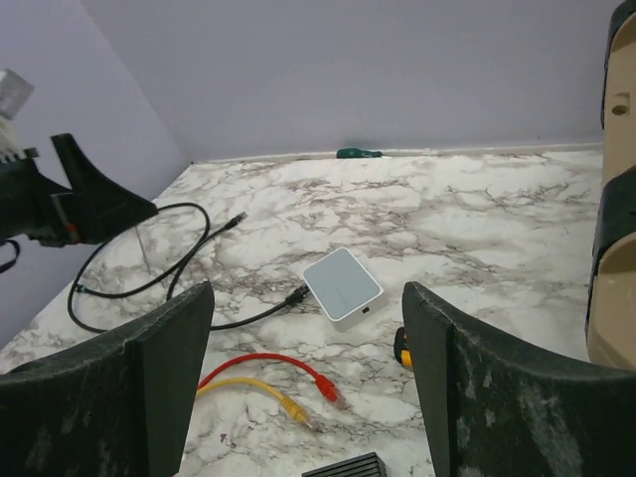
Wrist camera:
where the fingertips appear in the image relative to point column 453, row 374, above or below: above
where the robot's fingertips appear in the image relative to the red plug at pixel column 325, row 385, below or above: above
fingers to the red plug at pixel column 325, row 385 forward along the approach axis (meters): 0.060
